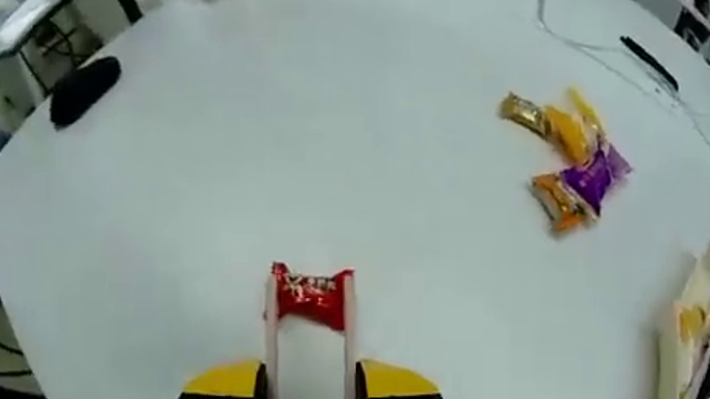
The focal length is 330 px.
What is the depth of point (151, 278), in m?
0.181
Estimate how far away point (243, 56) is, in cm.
28.0
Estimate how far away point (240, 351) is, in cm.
15.6
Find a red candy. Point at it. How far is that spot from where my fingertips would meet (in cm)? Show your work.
Where the fingertips would meet: at (337, 344), depth: about 12.8 cm
Red candy: at (314, 298), depth: about 15.9 cm
Forward = object depth - fingertip depth = 15.9 - 12.8 = 3.1 cm
Right of the fingertips: about -0.9 cm
Down from the fingertips: about -1.1 cm
Distance = sqrt(forward^2 + right^2 + down^2) = sqrt(3.1^2 + (-0.9)^2 + (-1.1)^2) = 3.4 cm
